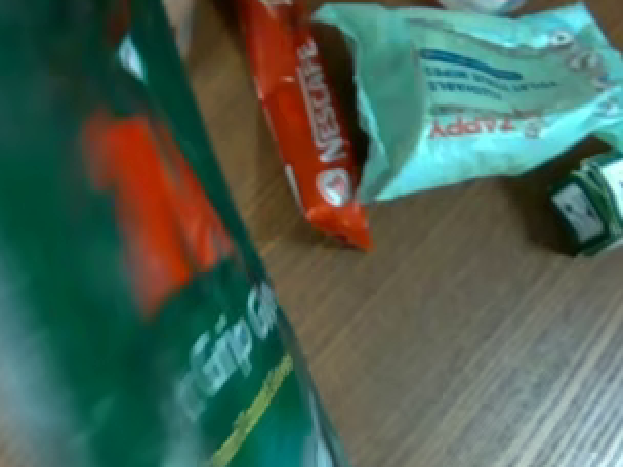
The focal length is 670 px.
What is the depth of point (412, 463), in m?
0.244
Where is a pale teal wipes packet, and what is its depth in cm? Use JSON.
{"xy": [486, 89], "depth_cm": 24.1}
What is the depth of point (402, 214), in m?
0.265
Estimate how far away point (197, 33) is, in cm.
26.2
